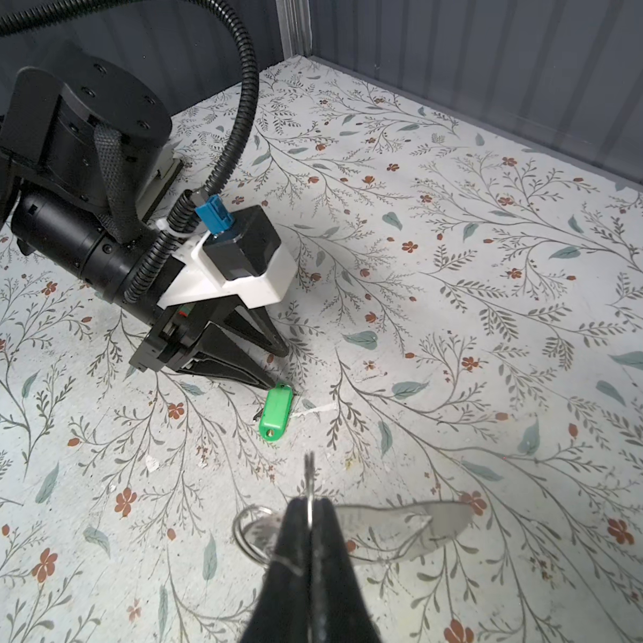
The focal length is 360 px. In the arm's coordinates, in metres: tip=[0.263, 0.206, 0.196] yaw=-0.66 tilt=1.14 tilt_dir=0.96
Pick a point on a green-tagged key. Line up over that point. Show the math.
Green-tagged key: at (278, 396)
Going straight down, the gripper lands at: (307, 519)
Error right in the picture ≈ -0.044 m
Error up in the picture ≈ 0.123 m
Picture right, in the arm's axes = (cos(yaw), sin(yaw)) = (cos(-0.66), sin(-0.66)) = (0.790, -0.613)
Picture up, in the arm's axes = (-sin(yaw), cos(yaw)) = (0.613, 0.790)
Move = error right × picture right + error up × picture up = -0.044 × (0.790, -0.613) + 0.123 × (0.613, 0.790) = (0.041, 0.124) m
Target = tip + move = (0.263, 0.206) + (0.041, 0.124) = (0.304, 0.330) m
Distance to move = √(0.041² + 0.124²) = 0.131 m
Lined up before moving (within 0.02 m)? 0.131 ≥ 0.02, so no
